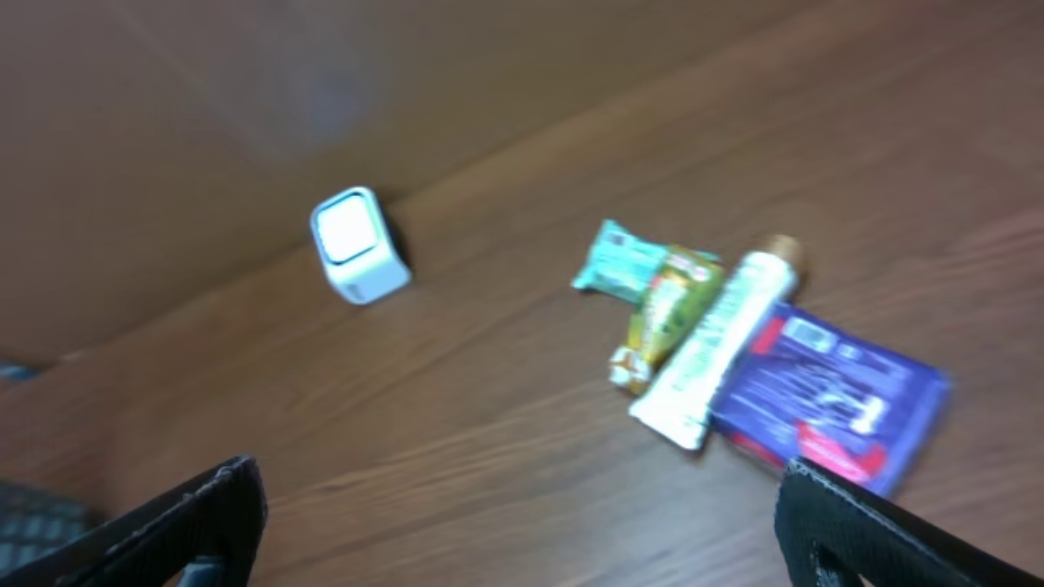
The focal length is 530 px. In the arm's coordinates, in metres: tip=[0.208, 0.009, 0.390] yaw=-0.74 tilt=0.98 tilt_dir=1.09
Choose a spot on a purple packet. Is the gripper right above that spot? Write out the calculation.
Purple packet: at (827, 400)
Going straight down, the gripper lands at: (697, 561)
Error right in the image ≈ 0.113 m
Error up in the image ≈ 0.105 m
Image right, in the arm's axes = (cos(yaw), sin(yaw)) = (cos(-0.74), sin(-0.74)) = (0.738, -0.674)
Image up, in the arm's axes = (-sin(yaw), cos(yaw)) = (0.674, 0.738)
Move = error right * image right + error up * image up = 0.113 * (0.738, -0.674) + 0.105 * (0.674, 0.738) = (0.154, 0.001) m
Goal = tip + move = (0.208, 0.009) + (0.154, 0.001) = (0.362, 0.010) m
Length of the move = sqrt(0.154^2 + 0.001^2) = 0.154 m
Lined up (within 0.02 m)? 0.154 >= 0.02, so no
